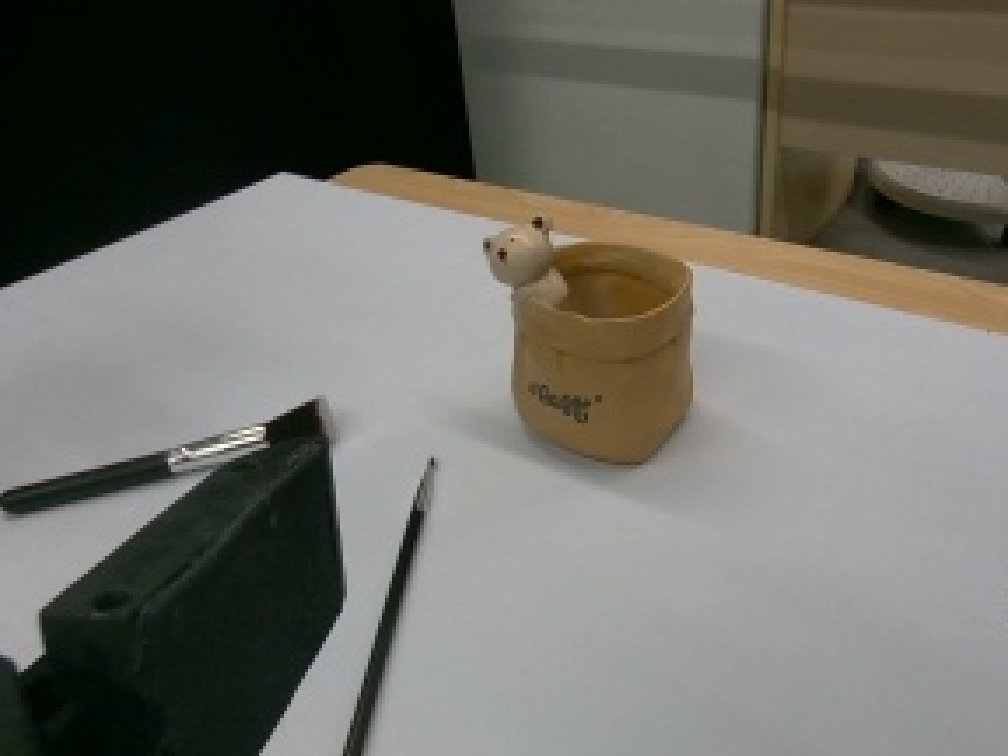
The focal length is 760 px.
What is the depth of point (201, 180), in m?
1.40
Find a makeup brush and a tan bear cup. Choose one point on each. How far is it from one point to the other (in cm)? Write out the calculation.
Makeup brush: pixel (302, 421), depth: about 36.7 cm
Tan bear cup: pixel (600, 369), depth: about 31.2 cm
Gap in the image plane: about 14.6 cm
Depth gap = 36.7 - 31.2 = 5.5 cm
Straight-line distance = sqrt(gap in the image plane^2 + depth gap^2) = sqrt(14.6^2 + 5.5^2) = 15.6 cm
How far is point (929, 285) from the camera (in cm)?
49.3
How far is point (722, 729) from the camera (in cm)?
24.1
